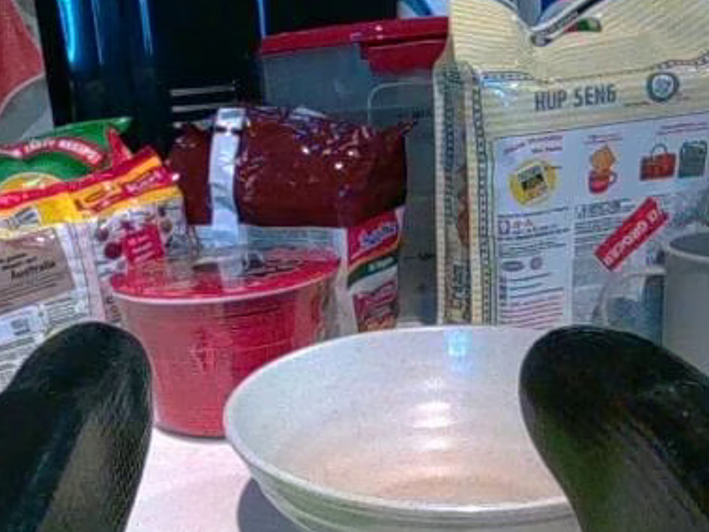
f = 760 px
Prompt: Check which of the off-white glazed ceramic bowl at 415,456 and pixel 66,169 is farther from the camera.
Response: Pixel 66,169.

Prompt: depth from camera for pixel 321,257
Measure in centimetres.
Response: Around 42.5 centimetres.

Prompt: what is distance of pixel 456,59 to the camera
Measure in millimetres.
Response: Maybe 416 millimetres.

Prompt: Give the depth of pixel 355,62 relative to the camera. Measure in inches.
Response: The camera is 20.9 inches from pixel 355,62.

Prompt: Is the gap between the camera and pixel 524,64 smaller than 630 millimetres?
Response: Yes.

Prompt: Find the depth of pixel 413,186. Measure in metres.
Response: Estimated at 0.533 metres.

